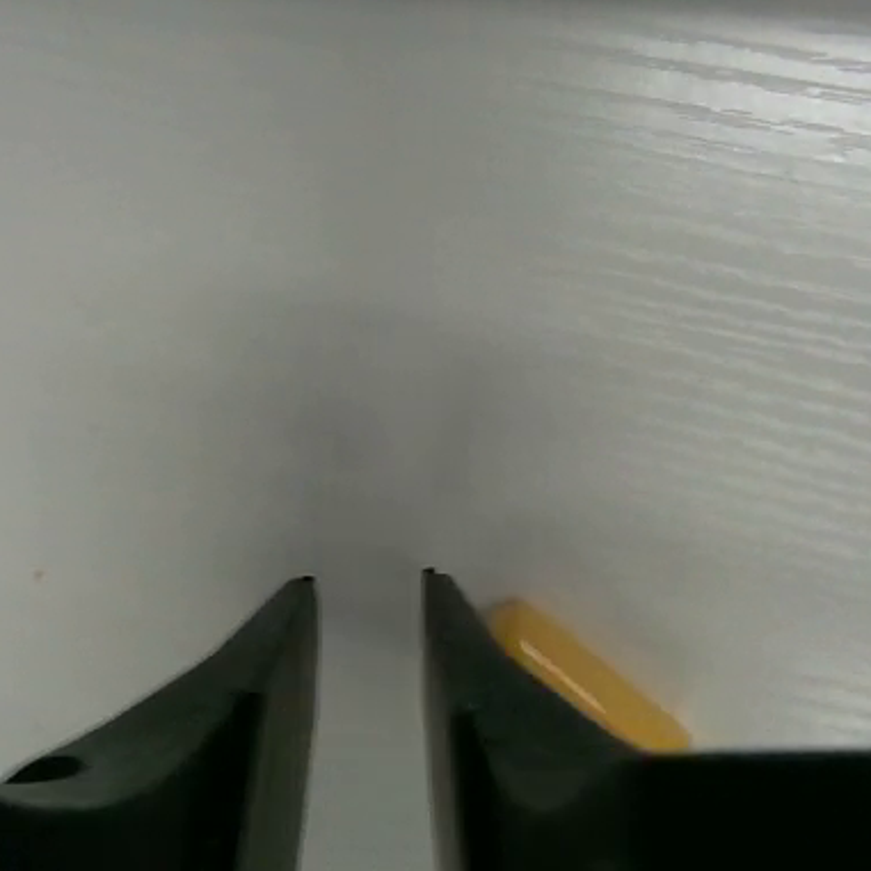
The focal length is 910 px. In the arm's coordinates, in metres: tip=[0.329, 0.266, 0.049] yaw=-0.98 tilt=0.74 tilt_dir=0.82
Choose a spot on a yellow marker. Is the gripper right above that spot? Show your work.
Yellow marker: pixel (556, 657)
Spot straight below the gripper: (392, 568)
Offset right in the picture: about 0.030 m
Offset up in the picture: about -0.015 m
Picture right, in the arm's axes = (cos(yaw), sin(yaw)) = (cos(-0.98), sin(-0.98)) = (0.557, -0.830)
Picture up, in the arm's axes = (-sin(yaw), cos(yaw)) = (0.830, 0.557)
Move = offset right * picture right + offset up * picture up = 0.030 * (0.557, -0.830) + (-0.015) * (0.830, 0.557) = (0.004, -0.033) m
Target = tip + move = (0.329, 0.266) + (0.004, -0.033) = (0.333, 0.233) m
Length of the move = sqrt(0.004^2 + (-0.033)^2) = 0.033 m
Lined up (within 0.02 m)? 0.033 >= 0.02, so no
